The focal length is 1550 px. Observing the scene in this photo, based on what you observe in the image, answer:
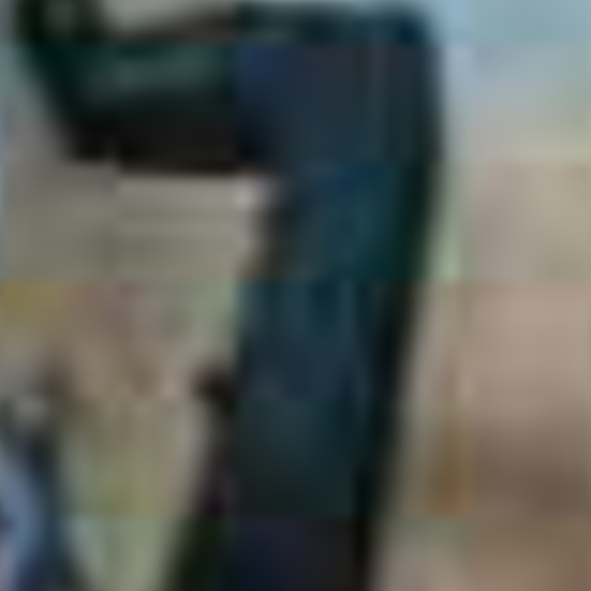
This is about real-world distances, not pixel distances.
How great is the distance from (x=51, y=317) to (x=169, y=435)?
0.184 ft

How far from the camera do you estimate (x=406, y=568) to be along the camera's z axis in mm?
393

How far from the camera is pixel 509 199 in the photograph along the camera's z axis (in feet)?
1.56

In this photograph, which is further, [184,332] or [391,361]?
[184,332]

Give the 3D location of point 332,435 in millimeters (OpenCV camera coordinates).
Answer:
(6, 21, 232)

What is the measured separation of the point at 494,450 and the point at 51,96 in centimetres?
16.8

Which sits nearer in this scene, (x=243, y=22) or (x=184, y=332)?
(x=243, y=22)

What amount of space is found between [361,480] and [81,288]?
0.338 feet

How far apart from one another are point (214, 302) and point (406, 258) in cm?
12.2

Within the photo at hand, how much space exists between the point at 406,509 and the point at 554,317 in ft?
0.24

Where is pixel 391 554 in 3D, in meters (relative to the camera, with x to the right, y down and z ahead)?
(0.024, 0.065, 0.397)

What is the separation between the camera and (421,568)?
0.39 metres

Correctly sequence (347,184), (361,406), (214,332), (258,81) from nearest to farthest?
1. (361,406)
2. (347,184)
3. (258,81)
4. (214,332)

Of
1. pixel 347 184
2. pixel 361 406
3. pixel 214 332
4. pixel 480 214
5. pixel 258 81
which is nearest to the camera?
pixel 361 406

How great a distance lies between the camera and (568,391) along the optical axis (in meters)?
0.42

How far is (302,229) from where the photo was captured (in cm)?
25.8

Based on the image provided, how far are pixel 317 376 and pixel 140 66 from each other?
91 mm

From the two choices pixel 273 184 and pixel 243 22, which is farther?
pixel 243 22

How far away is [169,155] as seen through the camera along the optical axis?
307mm

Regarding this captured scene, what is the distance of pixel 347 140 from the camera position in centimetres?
26.9

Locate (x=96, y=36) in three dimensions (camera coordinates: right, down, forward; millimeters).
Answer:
(-39, -51, 305)

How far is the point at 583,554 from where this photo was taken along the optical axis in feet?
1.26

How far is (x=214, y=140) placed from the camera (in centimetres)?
30.0
